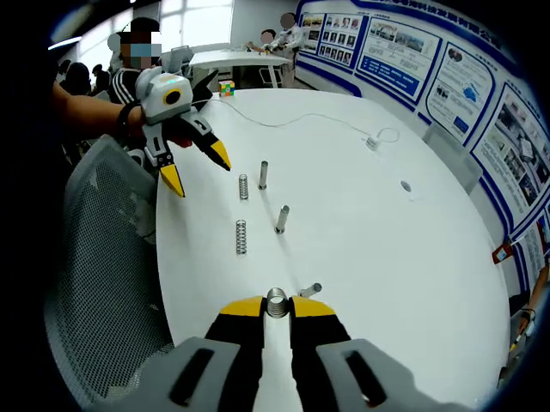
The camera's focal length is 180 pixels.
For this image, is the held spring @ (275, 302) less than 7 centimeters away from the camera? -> no
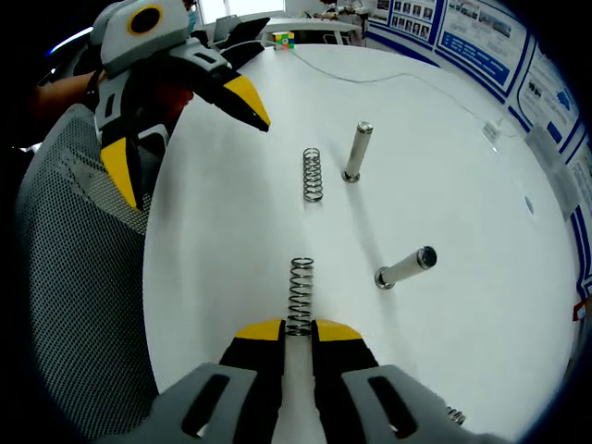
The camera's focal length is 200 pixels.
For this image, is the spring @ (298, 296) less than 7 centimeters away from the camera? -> no
